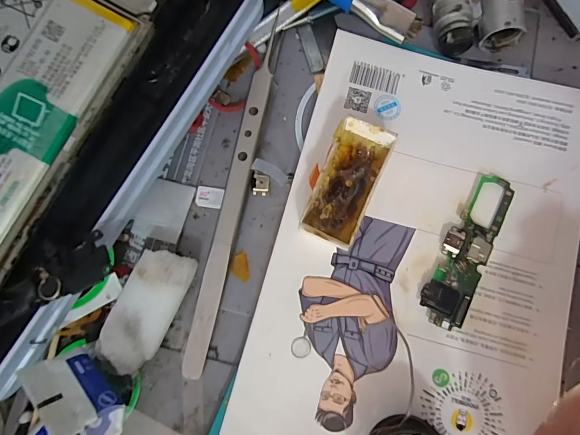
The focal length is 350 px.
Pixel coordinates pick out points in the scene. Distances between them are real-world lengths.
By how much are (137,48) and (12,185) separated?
0.200 feet

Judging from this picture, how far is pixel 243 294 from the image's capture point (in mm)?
151

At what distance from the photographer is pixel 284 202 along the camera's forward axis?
0.514ft

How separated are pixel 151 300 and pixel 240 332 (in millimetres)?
37

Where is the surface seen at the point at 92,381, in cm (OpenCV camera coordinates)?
(-6.8, 5.7, 13.1)

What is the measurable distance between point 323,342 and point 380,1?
146mm

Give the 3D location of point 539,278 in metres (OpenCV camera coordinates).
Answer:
(0.100, 0.025, 0.131)

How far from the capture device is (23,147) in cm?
12.6

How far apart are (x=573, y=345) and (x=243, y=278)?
0.139m

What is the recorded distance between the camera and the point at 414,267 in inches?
5.40

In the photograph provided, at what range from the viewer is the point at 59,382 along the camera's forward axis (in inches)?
5.01

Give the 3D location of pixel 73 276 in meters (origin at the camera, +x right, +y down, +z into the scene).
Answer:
(-0.071, 0.020, 0.126)

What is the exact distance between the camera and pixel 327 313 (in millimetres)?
138

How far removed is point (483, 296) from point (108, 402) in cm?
14.0

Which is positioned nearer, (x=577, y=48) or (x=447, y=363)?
(x=447, y=363)

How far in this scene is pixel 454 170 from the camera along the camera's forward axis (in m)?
0.143

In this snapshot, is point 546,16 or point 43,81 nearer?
point 43,81

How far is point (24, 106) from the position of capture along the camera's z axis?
12.6 cm

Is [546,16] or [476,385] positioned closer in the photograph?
[476,385]

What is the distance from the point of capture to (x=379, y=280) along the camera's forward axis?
13.8cm

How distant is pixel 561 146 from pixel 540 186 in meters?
0.021
